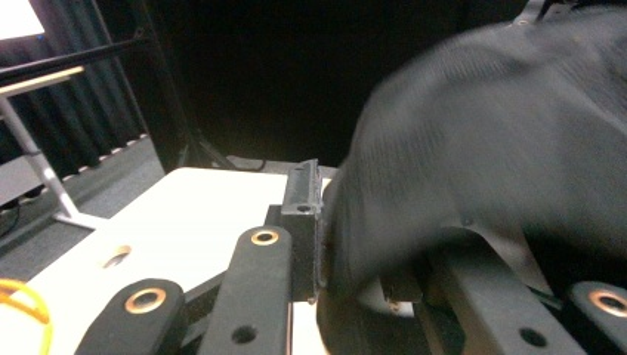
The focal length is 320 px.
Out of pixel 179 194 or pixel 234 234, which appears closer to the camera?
pixel 234 234

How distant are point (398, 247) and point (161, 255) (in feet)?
1.518

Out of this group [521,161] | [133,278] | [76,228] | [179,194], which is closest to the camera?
[521,161]

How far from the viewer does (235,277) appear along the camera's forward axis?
0.062 meters

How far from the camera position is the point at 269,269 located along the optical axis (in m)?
0.064

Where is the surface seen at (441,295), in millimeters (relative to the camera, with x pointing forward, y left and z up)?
(68, -27, -25)

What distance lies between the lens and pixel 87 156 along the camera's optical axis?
2.113 m

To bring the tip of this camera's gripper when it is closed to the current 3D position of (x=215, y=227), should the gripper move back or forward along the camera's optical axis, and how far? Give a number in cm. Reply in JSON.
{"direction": "forward", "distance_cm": 38.4}

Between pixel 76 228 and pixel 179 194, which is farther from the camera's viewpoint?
pixel 76 228

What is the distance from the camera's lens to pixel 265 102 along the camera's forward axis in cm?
129.1

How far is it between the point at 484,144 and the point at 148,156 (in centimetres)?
250.9

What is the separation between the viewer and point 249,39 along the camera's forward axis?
116.4 centimetres

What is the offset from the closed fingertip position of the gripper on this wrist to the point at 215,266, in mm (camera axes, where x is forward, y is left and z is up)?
(310, 140, -110)

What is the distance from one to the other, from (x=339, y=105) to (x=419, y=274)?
1.126 meters

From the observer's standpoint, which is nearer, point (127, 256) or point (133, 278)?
point (133, 278)

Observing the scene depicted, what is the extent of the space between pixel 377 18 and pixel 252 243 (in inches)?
40.74

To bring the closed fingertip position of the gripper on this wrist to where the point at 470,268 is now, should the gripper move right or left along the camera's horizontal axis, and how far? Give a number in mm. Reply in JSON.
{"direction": "right", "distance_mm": 22}

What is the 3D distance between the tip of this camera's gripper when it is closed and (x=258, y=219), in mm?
403

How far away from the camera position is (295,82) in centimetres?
118.7

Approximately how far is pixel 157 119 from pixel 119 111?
1.110 metres

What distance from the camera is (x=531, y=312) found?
52 millimetres

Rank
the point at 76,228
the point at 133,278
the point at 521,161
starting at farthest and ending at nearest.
the point at 76,228
the point at 133,278
the point at 521,161

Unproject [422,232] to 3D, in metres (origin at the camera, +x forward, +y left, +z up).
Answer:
(0.066, -0.022, -0.011)

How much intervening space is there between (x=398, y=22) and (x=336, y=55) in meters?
0.221

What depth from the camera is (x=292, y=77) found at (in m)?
1.182

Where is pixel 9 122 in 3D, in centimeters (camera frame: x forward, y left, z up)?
(132.9, 126.7, 23.3)

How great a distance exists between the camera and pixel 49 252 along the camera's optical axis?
147.1 centimetres
